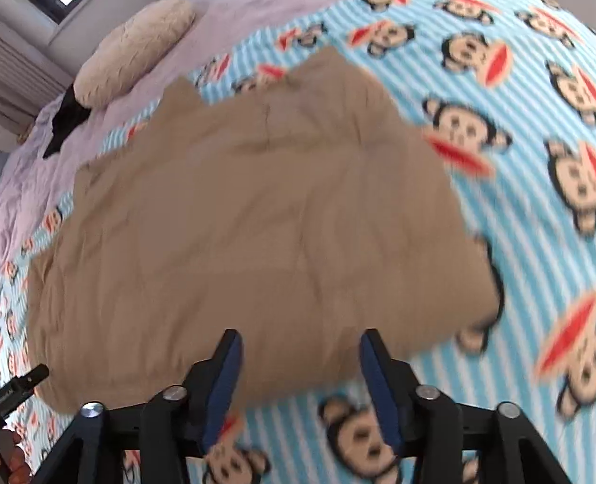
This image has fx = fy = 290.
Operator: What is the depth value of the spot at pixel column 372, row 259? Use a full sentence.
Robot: Relative to the camera, the spot at pixel column 372, row 259 sits at a depth of 18.5 centimeters.
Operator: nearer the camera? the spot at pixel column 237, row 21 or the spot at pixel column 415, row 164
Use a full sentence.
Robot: Between the spot at pixel column 237, row 21 and the spot at pixel column 415, row 164, the one closer to the camera is the spot at pixel column 415, row 164.
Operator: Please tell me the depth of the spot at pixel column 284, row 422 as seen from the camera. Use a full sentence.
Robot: The depth of the spot at pixel column 284, row 422 is 19.3 centimeters.
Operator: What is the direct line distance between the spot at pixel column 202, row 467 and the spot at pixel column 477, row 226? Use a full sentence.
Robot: The distance from the spot at pixel column 202, row 467 to the spot at pixel column 477, row 226 is 31.3 centimeters.
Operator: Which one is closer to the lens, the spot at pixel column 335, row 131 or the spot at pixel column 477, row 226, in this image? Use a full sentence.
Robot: Checking the spot at pixel column 335, row 131 against the spot at pixel column 477, row 226, the one with less depth is the spot at pixel column 477, row 226.
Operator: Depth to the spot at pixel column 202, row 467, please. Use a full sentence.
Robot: The range from the camera to the spot at pixel column 202, row 467 is 19.9 centimeters.
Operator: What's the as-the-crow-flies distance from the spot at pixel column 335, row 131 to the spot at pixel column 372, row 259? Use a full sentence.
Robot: A string stretched from the spot at pixel column 335, row 131 to the spot at pixel column 372, row 259 would measure 11.5 centimeters.
